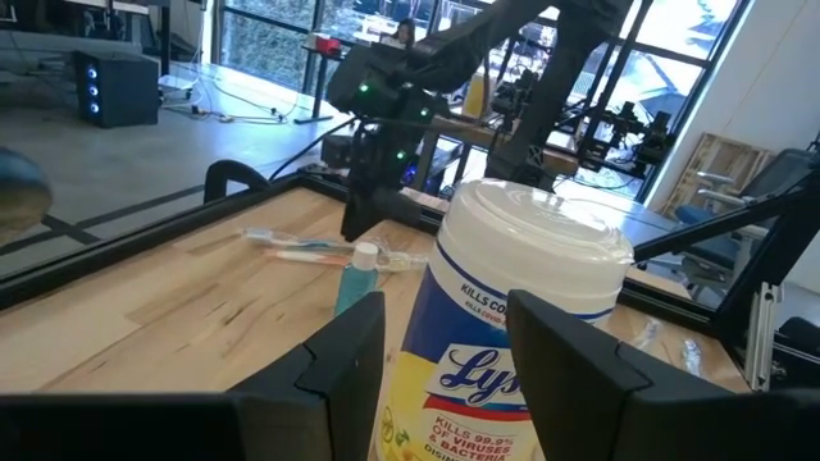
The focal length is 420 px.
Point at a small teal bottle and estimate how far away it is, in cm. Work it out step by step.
Location: (360, 275)
Endpoints: (343, 277), (375, 284)
Size in the image = √((375 − 343)² + (284 − 277)²) = 33 px
Real size ≈ 3.3 cm
Distance = focal length × real size / size in the image = 420 × 3.3 / 33 = 42.0 cm
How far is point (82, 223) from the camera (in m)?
1.912
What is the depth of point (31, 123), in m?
2.757
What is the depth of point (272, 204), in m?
0.650
